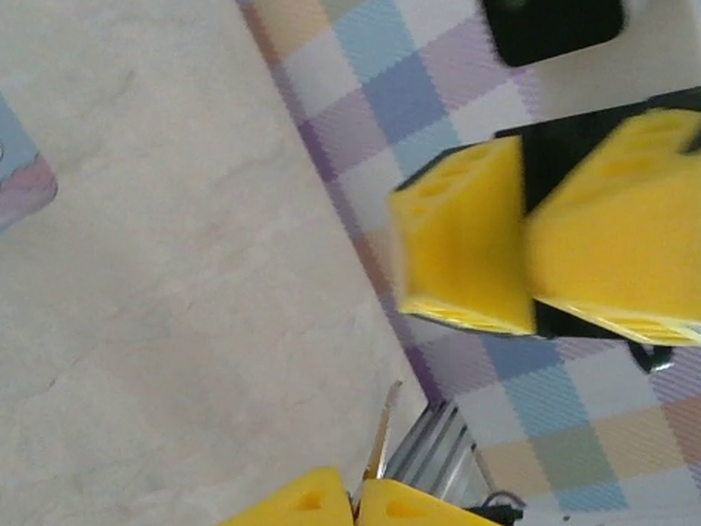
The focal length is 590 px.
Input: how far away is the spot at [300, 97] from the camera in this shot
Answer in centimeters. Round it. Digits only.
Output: 82
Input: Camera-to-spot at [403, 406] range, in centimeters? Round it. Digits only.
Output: 70
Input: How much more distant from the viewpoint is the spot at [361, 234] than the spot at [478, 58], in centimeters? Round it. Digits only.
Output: 11
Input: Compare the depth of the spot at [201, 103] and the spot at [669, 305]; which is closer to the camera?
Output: spot at [669, 305]
